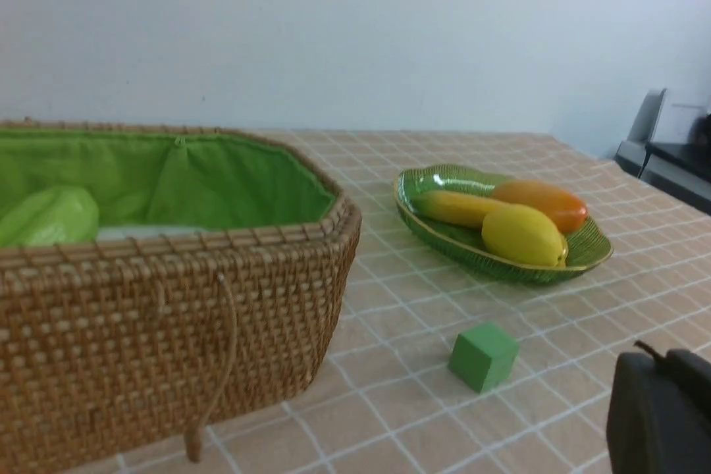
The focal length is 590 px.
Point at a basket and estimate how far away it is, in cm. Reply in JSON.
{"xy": [164, 316], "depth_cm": 29.2}
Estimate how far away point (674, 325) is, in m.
0.637
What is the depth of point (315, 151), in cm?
80.8
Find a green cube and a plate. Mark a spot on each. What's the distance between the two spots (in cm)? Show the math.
Green cube: pixel (483, 356), depth ≈ 44.7 cm
Plate: pixel (579, 254), depth ≈ 65.9 cm
Gap in the image plane ≈ 14.6 cm
Depth gap = 65.9 - 44.7 = 21.2 cm
Straight-line distance = √(gap in the image plane² + depth gap²) = √(14.6² + 21.2²) = 25.7 cm
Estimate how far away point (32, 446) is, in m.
0.281
